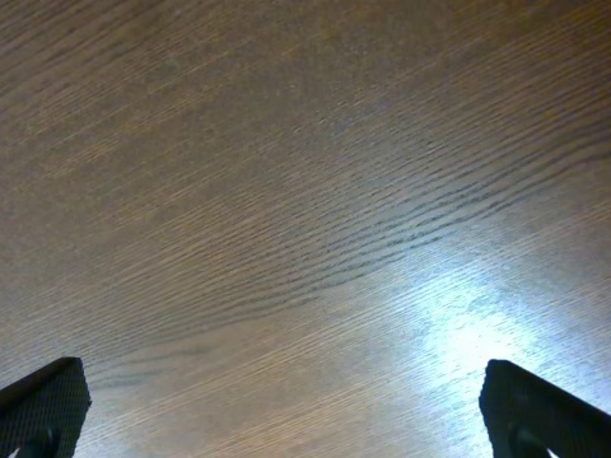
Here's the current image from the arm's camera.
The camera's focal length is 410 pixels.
From the camera, how far is the spot at (460, 364)?
The camera is 28.2 cm from the spot at (460, 364).
What is the distance between the camera and the spot at (195, 246)?
About 23.9 cm from the camera.
What's the distance from my viewpoint to the spot at (205, 232)?
Close to 23.7 cm.
dist the spot at (460, 364) to the spot at (525, 97)?
Close to 17.1 cm.
How far away does the spot at (110, 164) sit from the point where this was shot?
That's 21.9 cm.
What's the camera's distance to the spot at (525, 97)?
Its depth is about 22.9 cm.
Camera-to-spot at (540, 239) range?
The camera is 25.8 cm from the spot at (540, 239).
